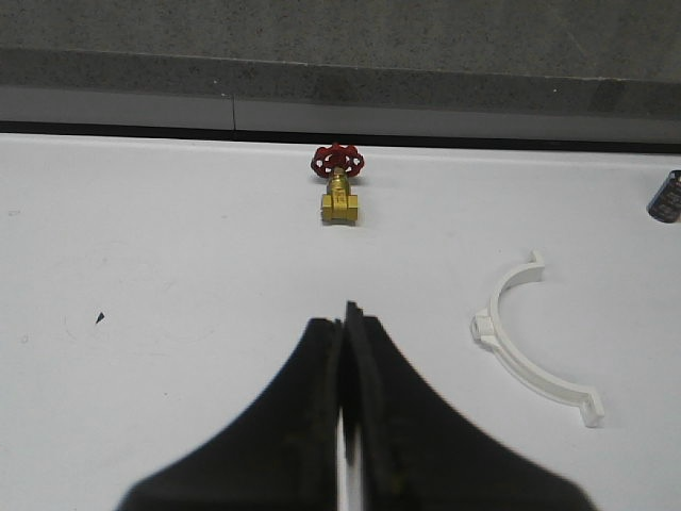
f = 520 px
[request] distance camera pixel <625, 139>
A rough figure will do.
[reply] 61 centimeters, roughly.
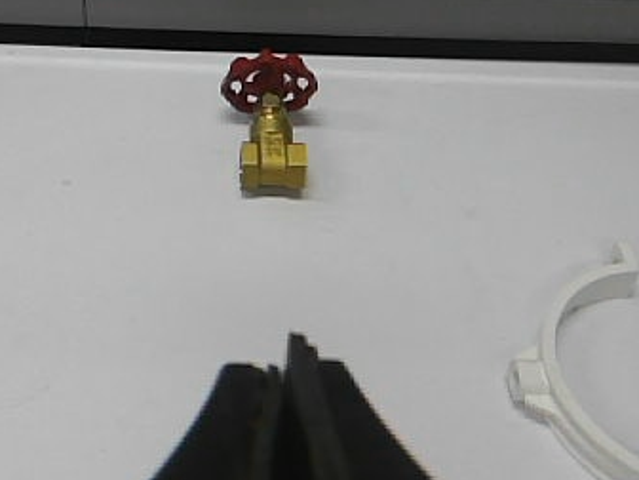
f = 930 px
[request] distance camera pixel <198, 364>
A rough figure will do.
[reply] 41 centimeters, roughly.
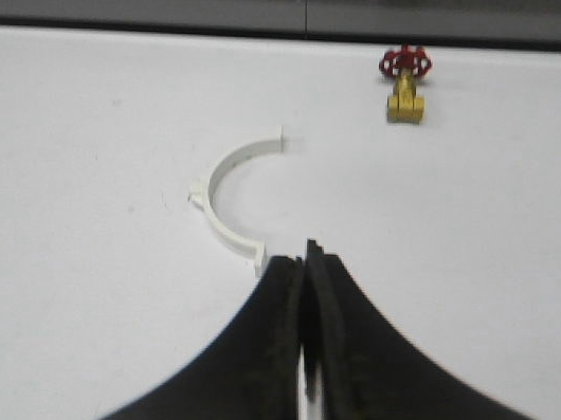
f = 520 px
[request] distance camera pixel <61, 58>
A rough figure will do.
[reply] 58 centimeters, roughly.
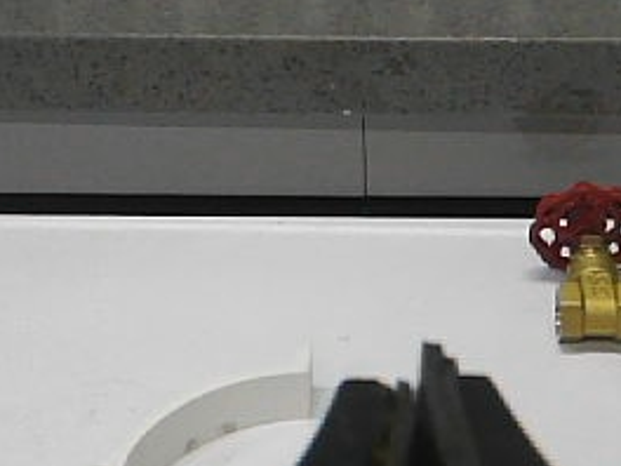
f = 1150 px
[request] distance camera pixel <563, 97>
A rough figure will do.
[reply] 55 centimeters, roughly.
